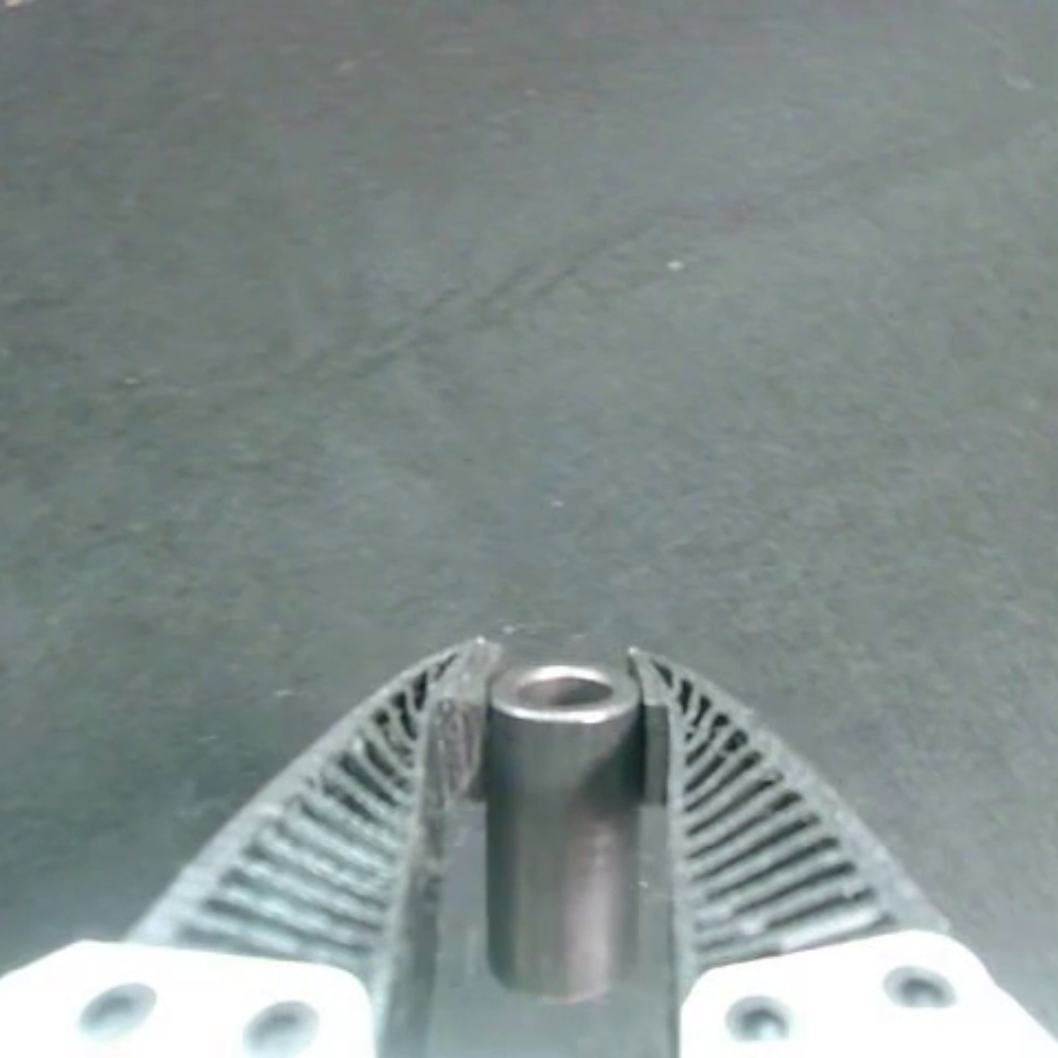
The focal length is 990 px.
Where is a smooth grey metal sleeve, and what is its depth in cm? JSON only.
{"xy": [563, 721], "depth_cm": 11.9}
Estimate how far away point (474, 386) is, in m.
0.233
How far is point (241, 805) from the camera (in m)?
0.189
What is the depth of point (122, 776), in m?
0.189
